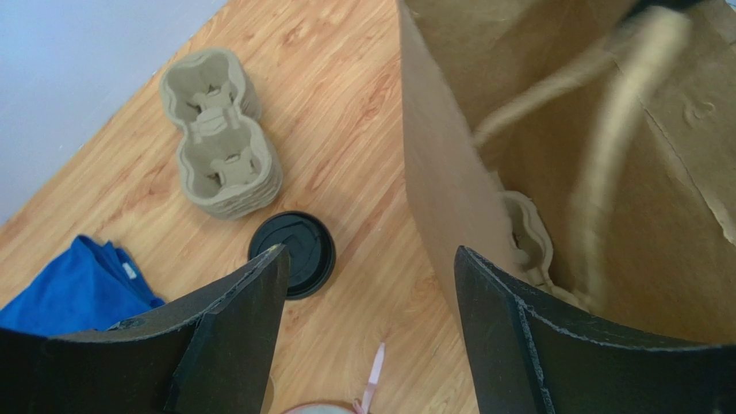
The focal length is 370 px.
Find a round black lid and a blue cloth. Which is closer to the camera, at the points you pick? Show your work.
Round black lid: at (292, 229), depth ≈ 36.8 cm
Blue cloth: at (88, 292), depth ≈ 44.3 cm
Depths: 36.8 < 44.3
Answer: round black lid
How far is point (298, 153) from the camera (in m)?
0.518
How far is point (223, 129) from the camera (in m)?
0.438
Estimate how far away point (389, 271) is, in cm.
44.9
